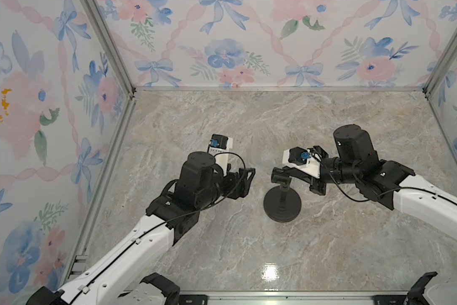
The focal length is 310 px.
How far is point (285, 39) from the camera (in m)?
1.098
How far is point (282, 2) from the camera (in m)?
0.988
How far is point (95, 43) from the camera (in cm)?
104.1
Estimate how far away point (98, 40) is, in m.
1.049
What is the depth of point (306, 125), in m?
1.129
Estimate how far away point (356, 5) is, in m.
1.004
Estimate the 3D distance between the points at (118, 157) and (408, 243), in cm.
93.7
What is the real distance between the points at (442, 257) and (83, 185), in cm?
104.6
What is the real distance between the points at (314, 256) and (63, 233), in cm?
69.5
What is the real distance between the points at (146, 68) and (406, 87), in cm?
102.6
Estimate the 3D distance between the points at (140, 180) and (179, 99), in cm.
35.0
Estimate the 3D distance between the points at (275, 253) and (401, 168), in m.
0.434
